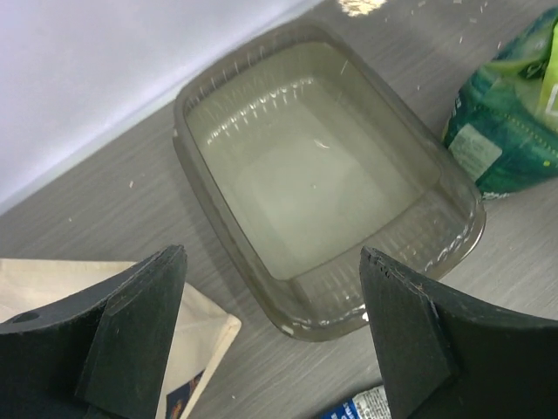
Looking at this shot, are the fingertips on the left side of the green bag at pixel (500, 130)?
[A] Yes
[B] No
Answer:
A
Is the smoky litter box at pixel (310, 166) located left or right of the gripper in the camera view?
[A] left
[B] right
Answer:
B
